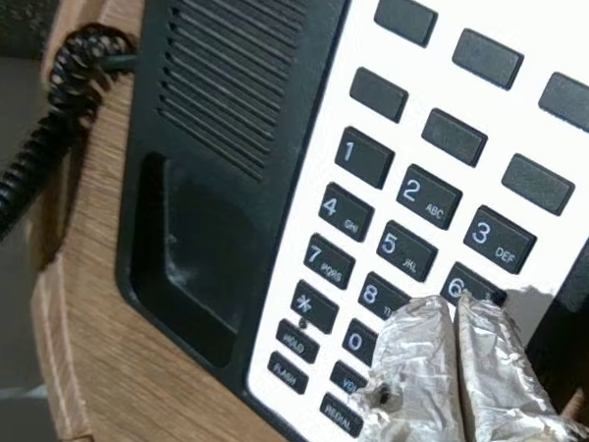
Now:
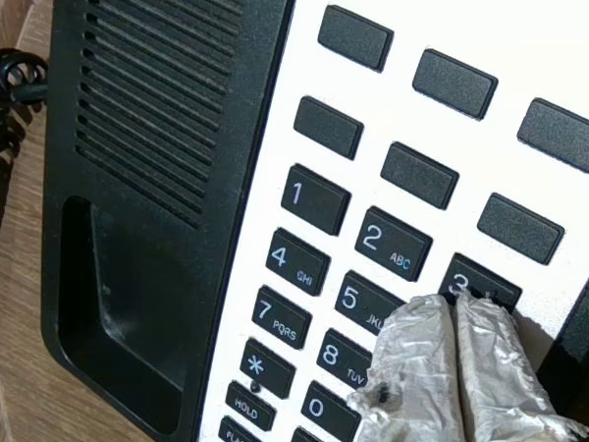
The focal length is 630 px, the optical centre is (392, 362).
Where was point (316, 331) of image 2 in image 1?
[359, 273]
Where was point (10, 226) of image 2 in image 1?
[86, 185]
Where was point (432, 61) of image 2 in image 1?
[469, 39]
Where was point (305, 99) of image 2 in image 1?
[360, 70]
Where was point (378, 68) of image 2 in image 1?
[423, 44]
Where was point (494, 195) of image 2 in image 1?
[516, 155]
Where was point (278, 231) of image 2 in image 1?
[330, 184]
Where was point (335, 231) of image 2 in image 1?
[379, 185]
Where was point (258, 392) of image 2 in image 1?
[305, 328]
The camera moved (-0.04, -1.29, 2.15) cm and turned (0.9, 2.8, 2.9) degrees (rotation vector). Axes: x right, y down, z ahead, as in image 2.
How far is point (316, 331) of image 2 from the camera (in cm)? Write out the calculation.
In image 1: (359, 273)
Lens distortion: small
With the camera's turn undone = (359, 273) rotated by (-0.9, -2.8, -2.9) degrees = (324, 285)
Disparity in y = 285 - 331 = -46 px
Pixels from centre = 285 - 362 = -77 px
Depth = (focal length · move down - pixels from centre · move ahead) / disparity = (630 · (-1.29) - (-77) · 2.15) / (-46) = (-812.7 - (-165.55)) / (-46) = -647.15 / (-46) = 14.1 cm
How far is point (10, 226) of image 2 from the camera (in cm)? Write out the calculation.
In image 1: (86, 185)
Lens distortion: small
With the camera's turn undone = (86, 185) rotated by (-0.9, -2.8, -2.9) degrees = (40, 208)
Disparity in x = 40 - 10 = 30 px
Pixels from centre = 40 - 392 = -352 px
Depth = (focal length · move right - pixels from centre · move ahead) / disparity = (630 · (-0.04) - (-352) · 2.15) / 30 = (-25.2 - (-756.8)) / 30 = 731.6 / 30 = 24.4 cm
